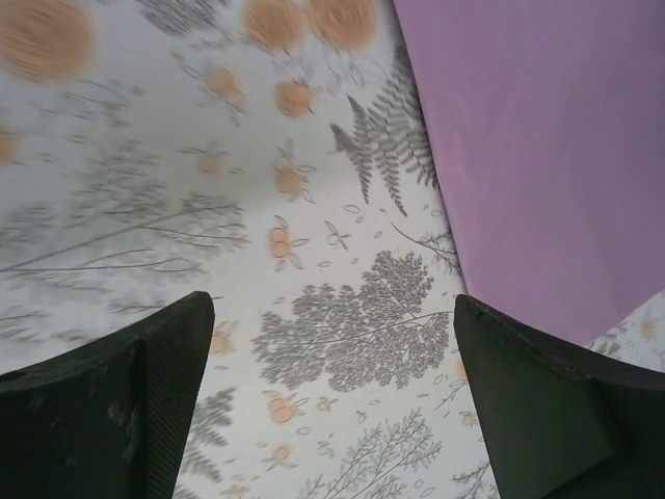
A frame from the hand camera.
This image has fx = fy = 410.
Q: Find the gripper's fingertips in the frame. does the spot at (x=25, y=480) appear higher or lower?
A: Lower.
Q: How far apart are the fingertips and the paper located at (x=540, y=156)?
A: About 8.7 inches.
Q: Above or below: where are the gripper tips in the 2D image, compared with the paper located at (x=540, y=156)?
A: Below.
